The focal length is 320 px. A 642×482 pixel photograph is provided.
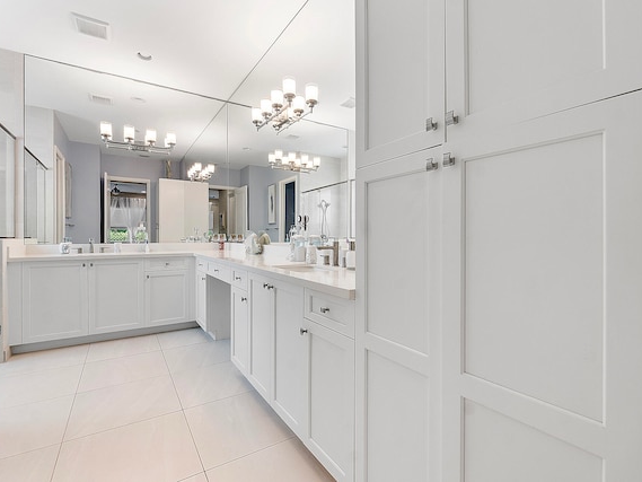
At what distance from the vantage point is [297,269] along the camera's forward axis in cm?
219

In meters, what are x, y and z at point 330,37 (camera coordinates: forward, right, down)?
(2.52, 0.07, -1.59)

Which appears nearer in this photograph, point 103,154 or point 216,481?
point 216,481

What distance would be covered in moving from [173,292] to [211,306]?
0.66 m

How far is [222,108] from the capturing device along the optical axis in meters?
4.11

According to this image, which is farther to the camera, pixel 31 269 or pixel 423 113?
pixel 31 269

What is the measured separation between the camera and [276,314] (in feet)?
5.75

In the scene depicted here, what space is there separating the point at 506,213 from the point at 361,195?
52 cm

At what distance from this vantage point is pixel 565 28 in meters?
0.68

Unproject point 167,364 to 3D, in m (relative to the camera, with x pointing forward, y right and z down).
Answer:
(2.75, -1.33, 1.07)

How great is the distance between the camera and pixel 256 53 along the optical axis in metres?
3.06

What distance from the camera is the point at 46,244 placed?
3.42 m

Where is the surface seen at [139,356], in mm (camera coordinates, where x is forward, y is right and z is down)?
(2944, -1692, 1070)

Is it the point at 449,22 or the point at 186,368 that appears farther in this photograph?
the point at 186,368

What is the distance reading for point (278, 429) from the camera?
1.85 metres

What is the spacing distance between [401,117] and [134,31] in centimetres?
291

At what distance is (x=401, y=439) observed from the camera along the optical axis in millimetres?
1044

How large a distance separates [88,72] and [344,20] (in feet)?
9.28

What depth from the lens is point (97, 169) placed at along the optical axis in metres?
3.84

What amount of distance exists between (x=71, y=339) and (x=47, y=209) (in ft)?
4.69

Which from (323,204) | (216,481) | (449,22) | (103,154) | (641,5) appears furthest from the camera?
(103,154)

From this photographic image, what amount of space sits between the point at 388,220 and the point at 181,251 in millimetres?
3720

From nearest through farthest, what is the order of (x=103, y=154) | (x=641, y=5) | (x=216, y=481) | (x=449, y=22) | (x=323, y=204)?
(x=641, y=5) < (x=449, y=22) < (x=216, y=481) < (x=323, y=204) < (x=103, y=154)
